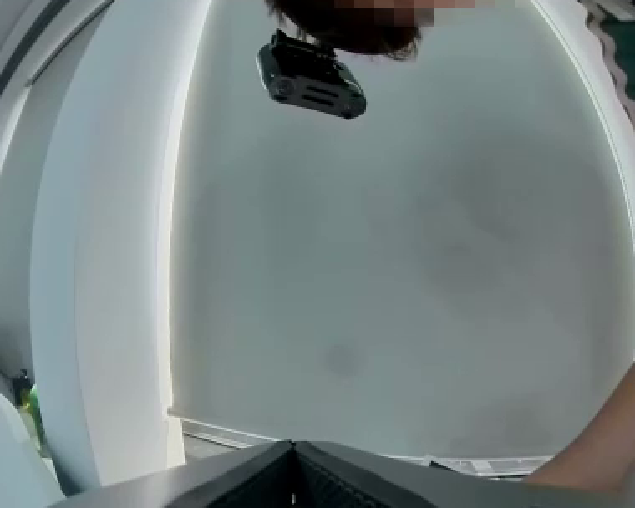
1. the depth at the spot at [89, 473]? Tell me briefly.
Somewhere near 201 millimetres.
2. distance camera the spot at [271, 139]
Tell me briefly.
Roughly 408 millimetres from the viewpoint.
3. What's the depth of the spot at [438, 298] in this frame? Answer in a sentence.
The camera is 312 millimetres from the spot at [438, 298].
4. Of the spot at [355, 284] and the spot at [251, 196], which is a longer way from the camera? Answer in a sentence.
The farther one is the spot at [251, 196].
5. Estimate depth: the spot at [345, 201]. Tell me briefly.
Estimated at 362 millimetres.
